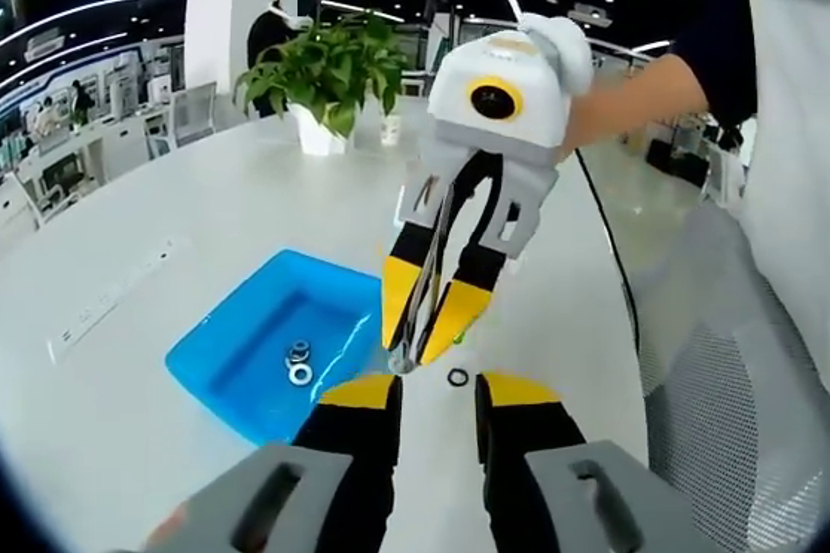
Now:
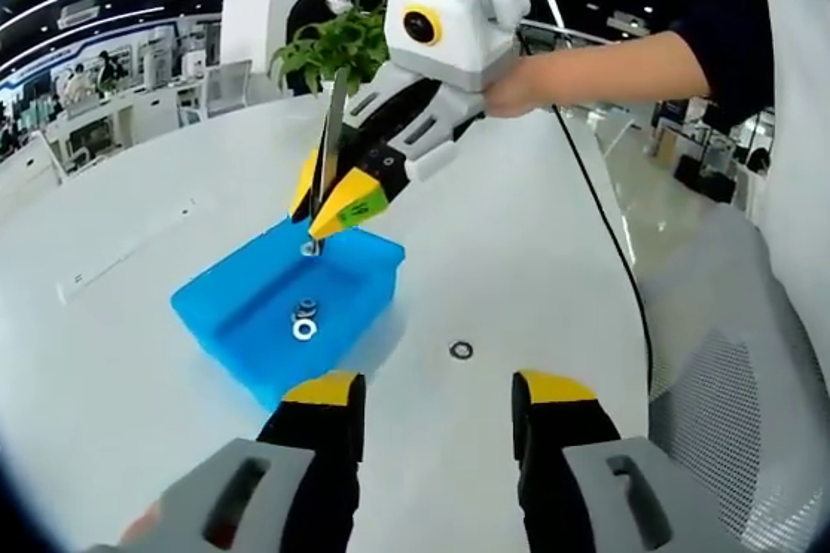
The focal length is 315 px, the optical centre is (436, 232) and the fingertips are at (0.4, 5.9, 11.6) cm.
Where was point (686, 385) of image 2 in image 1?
[677, 381]
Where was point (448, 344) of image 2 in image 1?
[444, 372]
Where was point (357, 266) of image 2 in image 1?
[345, 303]
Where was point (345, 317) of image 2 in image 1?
[339, 357]
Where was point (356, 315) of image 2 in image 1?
[350, 354]
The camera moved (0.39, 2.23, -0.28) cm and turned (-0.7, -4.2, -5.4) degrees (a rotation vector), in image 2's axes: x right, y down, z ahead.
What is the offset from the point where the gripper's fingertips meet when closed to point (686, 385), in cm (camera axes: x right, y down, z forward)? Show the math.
Match in image 1: (677, 381)
Lens distortion: too large to triangulate
Depth: about 19.5 cm
Right of the camera: about 23.2 cm
Down from the camera: about 14.2 cm
From the fingertips = (right, down, depth) - fingertips = (23.2, 14.2, 19.5) - (0.4, 5.9, 11.6) = (22.8, 8.3, 7.9) cm
Would closing now pinch that exact spot? no
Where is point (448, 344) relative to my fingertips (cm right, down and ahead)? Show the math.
Match in image 1: (444, 372)
Lens distortion: too large to triangulate
Depth: about 24.5 cm
Right of the camera: about 1.0 cm
Down from the camera: about 9.1 cm
From the fingertips = (right, down, depth) - fingertips = (1.0, 9.1, 24.5) - (0.4, 5.9, 11.6) = (0.6, 3.2, 12.9) cm
Would closing now pinch that exact spot? no
